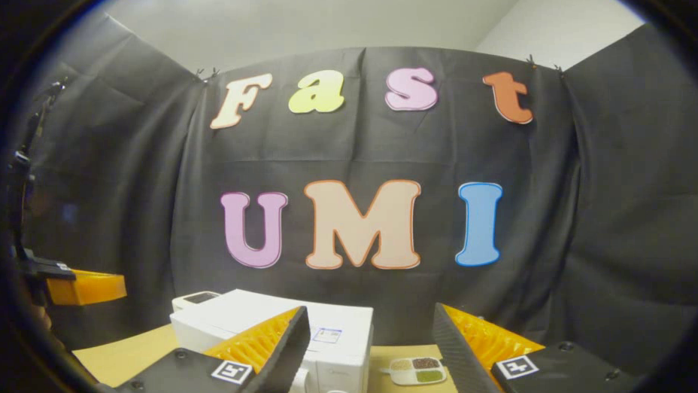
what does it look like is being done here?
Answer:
it looks like a gripper is being moved toward things on a table, maybe to handle one of them, but the exact task isn't clear.
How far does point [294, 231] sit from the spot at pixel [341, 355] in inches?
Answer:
approximately 20.4 inches
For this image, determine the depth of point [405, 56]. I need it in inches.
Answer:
approximately 33.9 inches
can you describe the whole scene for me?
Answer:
a wide fisheye view shows an open gripper with orange and black fingers over a light wooden table. a white boxy object and a small divided tray sit on the table, and another orange piece shows at the left edge. behind them hangs a black curtain with big colorful letters on it.
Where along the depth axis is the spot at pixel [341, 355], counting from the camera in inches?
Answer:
approximately 13.1 inches
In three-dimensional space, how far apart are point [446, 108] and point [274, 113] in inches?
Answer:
approximately 26.1 inches
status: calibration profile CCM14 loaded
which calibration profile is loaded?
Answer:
CCM14
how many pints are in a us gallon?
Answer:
8 pints
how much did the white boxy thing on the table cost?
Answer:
i can't tell its price from a photo.
